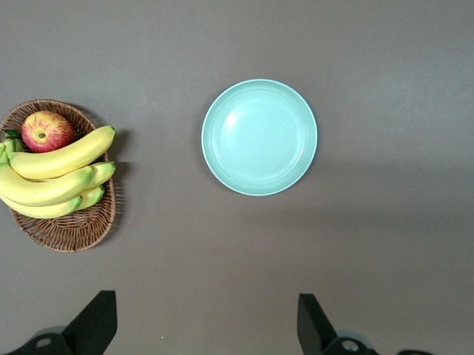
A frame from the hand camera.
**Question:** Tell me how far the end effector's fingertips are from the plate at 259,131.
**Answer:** It measures 42.6 cm.

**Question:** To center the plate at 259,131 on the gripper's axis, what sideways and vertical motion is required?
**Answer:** Go 6.6 cm right and 13.9 cm up.

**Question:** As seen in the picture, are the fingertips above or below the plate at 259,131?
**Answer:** The fingertips appear below the plate at 259,131 in the picture.

